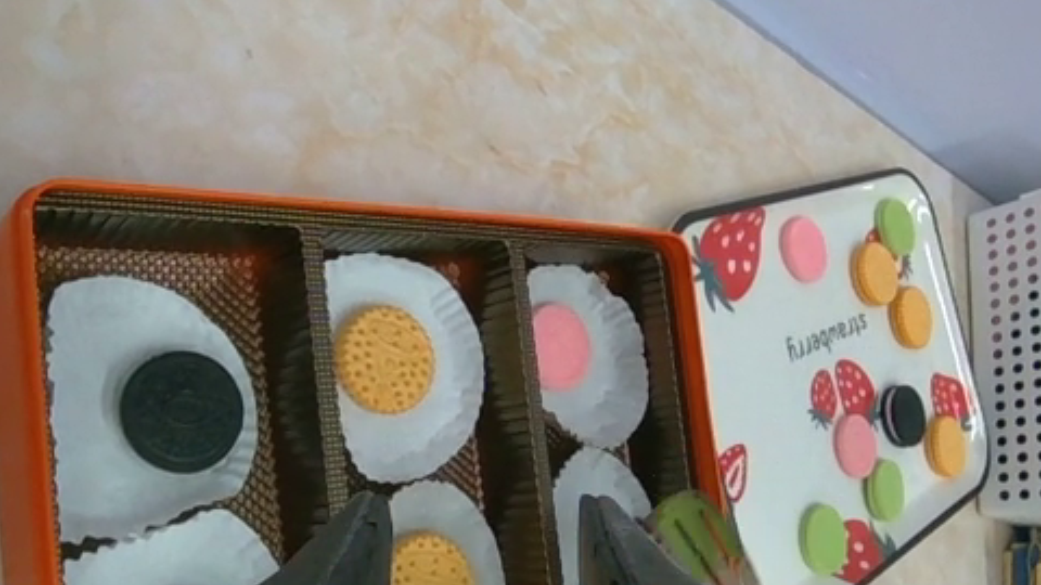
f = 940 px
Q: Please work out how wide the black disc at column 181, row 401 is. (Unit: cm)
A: It measures about 4.4 cm.
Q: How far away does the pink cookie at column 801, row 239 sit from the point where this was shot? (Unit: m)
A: Depth: 0.642 m.
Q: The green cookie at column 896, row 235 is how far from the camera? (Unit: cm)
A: About 72.4 cm.
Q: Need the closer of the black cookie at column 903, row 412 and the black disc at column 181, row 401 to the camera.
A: The black disc, I think.
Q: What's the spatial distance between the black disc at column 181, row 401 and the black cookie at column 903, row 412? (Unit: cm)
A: Around 55.1 cm, point to point.
